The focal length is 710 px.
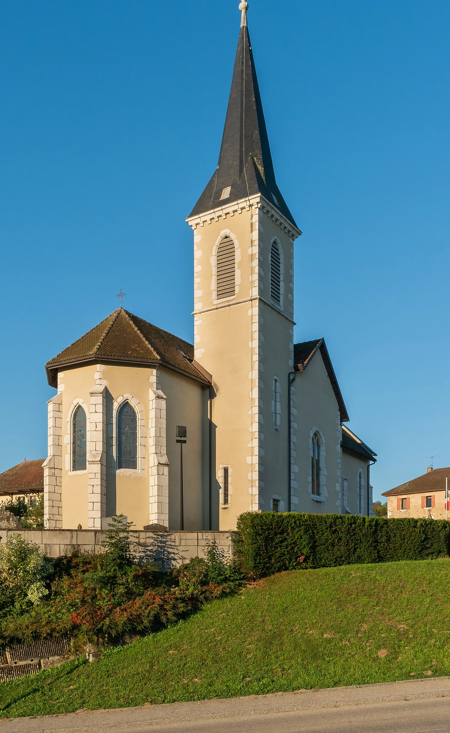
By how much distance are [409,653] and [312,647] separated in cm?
214

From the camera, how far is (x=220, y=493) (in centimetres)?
2819

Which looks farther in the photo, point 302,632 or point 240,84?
point 240,84

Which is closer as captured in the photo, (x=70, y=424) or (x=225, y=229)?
(x=70, y=424)

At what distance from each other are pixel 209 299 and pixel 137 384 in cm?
666

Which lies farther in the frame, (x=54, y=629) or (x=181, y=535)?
(x=181, y=535)

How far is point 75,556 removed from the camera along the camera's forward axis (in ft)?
66.5

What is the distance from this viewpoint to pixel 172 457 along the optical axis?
26.1 meters

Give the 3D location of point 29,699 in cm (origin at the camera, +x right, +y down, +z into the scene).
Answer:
(-407, 693, 1503)

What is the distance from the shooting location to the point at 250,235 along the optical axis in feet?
97.2

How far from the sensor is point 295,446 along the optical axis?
3047 cm

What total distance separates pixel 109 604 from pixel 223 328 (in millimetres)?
13849

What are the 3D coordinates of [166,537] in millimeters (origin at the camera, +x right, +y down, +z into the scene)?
(-1761, 5122, 21547)

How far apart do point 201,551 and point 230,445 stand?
6911mm

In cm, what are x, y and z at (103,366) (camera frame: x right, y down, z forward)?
(-424, 1, 2481)

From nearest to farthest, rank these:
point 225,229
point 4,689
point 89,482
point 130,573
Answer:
point 4,689, point 130,573, point 89,482, point 225,229

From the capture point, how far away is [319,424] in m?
33.2

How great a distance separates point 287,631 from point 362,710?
444 centimetres

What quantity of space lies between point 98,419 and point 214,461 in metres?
6.23

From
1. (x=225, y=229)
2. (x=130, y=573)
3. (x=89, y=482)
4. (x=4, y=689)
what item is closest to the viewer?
(x=4, y=689)

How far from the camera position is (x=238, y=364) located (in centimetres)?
2881

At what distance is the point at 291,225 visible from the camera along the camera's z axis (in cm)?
3250

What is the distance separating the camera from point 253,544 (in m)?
22.1
